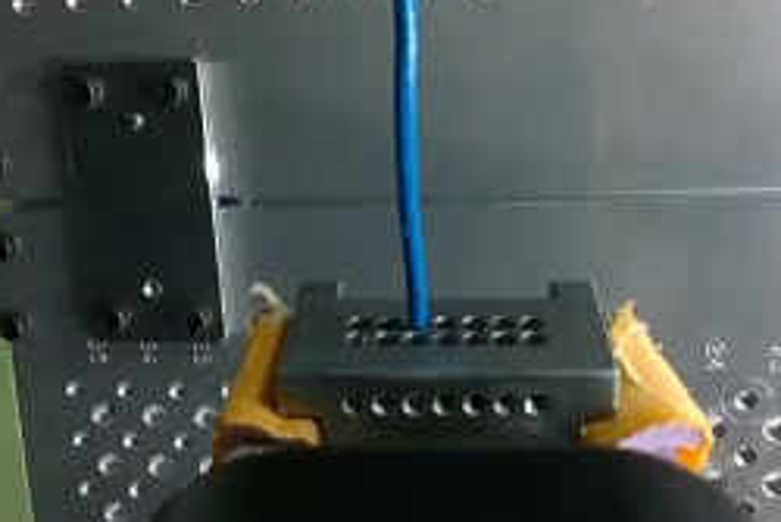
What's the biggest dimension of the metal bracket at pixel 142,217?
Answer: 96 mm
